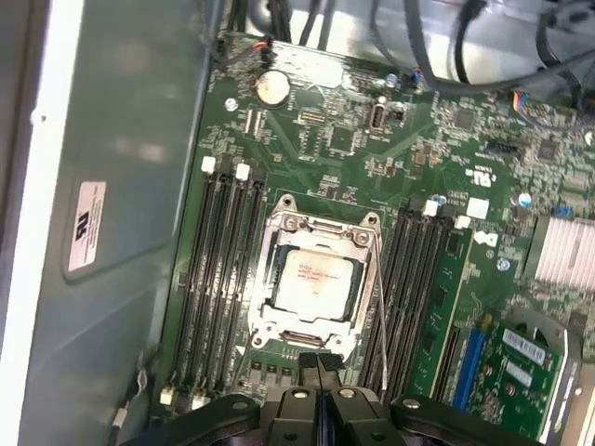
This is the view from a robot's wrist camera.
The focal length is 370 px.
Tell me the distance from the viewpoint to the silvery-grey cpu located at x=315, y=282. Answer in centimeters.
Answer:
Estimated at 23.6cm.
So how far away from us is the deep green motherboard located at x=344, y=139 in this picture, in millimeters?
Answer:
That's 235mm.
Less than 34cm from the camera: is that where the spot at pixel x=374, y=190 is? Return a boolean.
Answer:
true
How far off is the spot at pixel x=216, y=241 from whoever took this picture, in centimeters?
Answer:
Roughly 23.7cm.
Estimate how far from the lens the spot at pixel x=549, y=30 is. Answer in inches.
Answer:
About 9.7in from the camera.
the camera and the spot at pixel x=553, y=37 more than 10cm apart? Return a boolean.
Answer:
true
